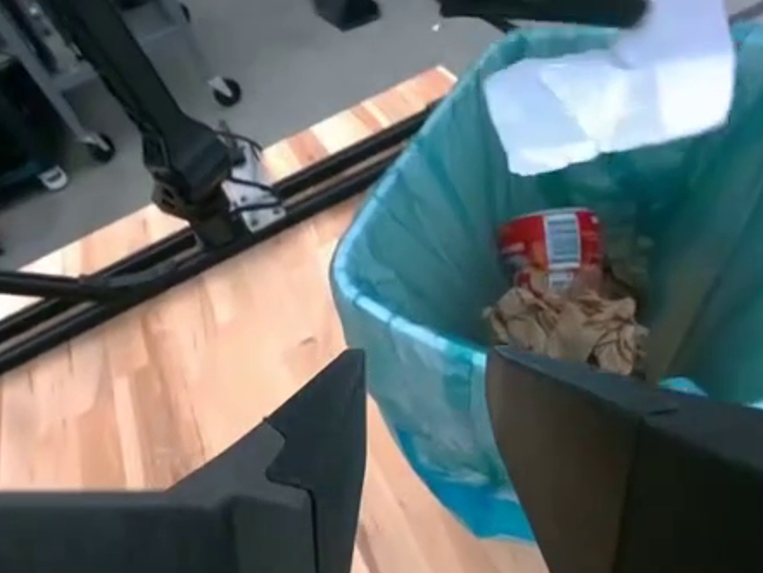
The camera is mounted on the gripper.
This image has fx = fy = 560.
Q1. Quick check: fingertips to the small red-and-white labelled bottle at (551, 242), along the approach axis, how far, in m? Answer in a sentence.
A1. The remaining forward travel before the fingers are even with the small red-and-white labelled bottle at (551, 242) is 0.234 metres.

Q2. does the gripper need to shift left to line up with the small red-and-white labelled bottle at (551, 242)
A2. no

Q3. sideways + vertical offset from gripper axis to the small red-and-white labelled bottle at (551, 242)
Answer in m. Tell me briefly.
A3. You'd move 0.100 metres right and 0.048 metres down.

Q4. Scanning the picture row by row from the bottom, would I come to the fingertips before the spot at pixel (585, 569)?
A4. No.

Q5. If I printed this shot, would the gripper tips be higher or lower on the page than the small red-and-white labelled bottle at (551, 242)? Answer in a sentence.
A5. The gripper tips are lower in the shot.

